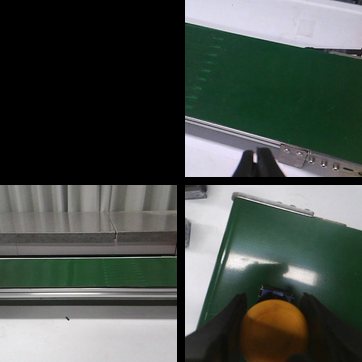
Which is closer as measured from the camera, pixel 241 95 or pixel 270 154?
pixel 270 154

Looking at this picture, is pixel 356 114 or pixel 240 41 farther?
pixel 240 41

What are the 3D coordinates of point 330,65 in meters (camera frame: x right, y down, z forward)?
(0.079, -0.031, 0.372)

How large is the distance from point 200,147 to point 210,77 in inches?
4.20

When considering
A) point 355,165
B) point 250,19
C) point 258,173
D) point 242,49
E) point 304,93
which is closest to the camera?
point 258,173

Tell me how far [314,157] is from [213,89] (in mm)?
154

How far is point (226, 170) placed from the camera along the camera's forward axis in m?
0.361

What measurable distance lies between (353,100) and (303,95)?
6.4 cm

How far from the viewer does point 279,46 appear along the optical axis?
0.386m

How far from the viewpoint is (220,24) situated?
1.653 ft

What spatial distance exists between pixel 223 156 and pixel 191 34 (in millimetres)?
187

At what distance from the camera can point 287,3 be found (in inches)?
21.14

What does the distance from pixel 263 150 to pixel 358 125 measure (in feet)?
0.797

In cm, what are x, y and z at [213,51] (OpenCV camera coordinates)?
(-8.7, -5.3, 37.7)

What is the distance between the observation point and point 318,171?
1.203 feet

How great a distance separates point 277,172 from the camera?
0.090 meters

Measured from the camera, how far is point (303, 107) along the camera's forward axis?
338 millimetres

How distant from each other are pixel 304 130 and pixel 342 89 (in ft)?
0.258

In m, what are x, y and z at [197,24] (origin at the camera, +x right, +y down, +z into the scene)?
(-0.146, -0.123, 0.503)

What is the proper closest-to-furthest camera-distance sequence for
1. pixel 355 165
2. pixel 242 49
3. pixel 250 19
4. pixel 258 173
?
pixel 258 173 < pixel 355 165 < pixel 242 49 < pixel 250 19

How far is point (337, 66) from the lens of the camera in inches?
14.64

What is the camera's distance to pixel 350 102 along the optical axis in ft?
1.129

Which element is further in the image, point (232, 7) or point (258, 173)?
point (232, 7)
